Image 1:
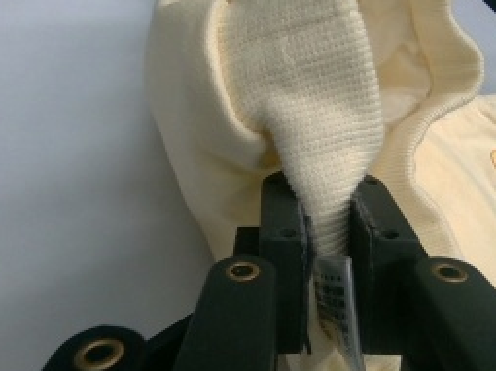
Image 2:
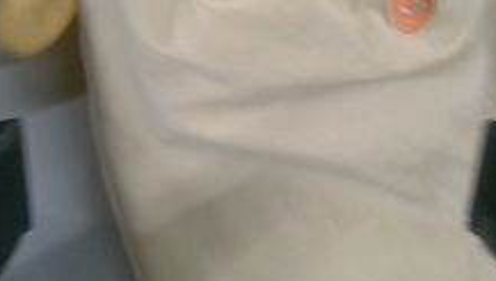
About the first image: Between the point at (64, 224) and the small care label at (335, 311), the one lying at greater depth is the point at (64, 224).
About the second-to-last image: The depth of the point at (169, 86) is 12 cm.
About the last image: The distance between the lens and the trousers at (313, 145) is 18 cm.
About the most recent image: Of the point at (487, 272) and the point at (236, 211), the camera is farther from the point at (487, 272).
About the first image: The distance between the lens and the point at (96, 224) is 16 cm.
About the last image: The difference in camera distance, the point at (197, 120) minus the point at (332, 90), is -4 cm.
